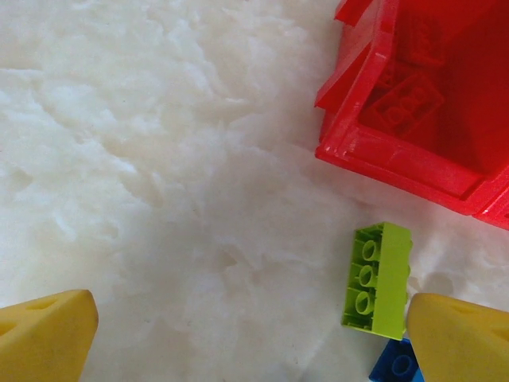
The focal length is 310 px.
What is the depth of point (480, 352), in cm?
6.6
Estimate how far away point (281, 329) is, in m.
0.184
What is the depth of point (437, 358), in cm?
8.1
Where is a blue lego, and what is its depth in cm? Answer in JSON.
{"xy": [396, 365], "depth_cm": 18.2}
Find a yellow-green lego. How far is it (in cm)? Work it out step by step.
Location: (375, 302)
Endpoints: (372, 333), (389, 223)
Size in the image = √((389 - 372)² + (333 - 223)²) = 111 px
Physical size ≈ 6.3 cm
Distance from the camera = focal length · physical size / size in the image = 310 · 6.3 / 111 = 17.6 cm
